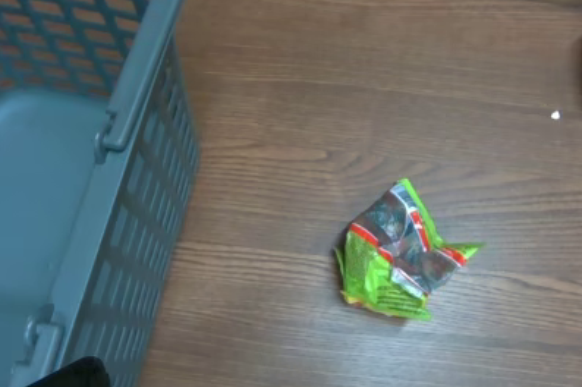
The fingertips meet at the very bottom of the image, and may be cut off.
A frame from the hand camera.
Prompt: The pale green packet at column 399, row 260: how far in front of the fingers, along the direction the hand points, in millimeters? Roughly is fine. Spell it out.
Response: Three hundred forty-four millimetres

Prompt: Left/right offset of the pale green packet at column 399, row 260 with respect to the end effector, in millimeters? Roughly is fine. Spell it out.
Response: Right: forty-five millimetres

